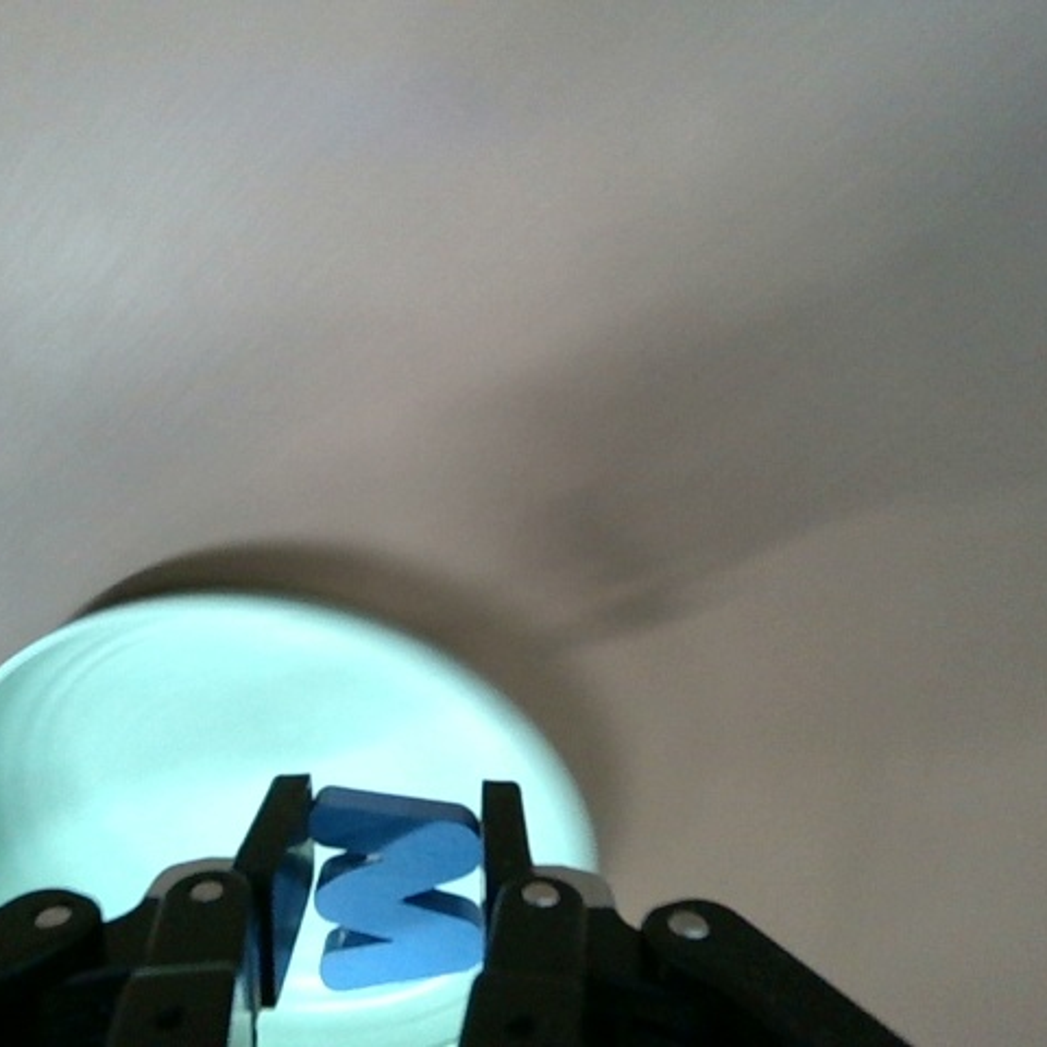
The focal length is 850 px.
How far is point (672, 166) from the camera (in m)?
0.191
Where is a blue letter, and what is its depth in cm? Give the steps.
Pixel: (391, 895)
Endpoints: (316, 890), (455, 881)
Apparent size = √((455 − 316)² + (890 − 881)²) = 139 px
True size ≈ 2.5 cm
Depth = focal length × true size / apparent size = 850 × 2.5 / 139 = 15.3 cm
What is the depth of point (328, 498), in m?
0.231
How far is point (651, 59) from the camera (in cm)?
18.2
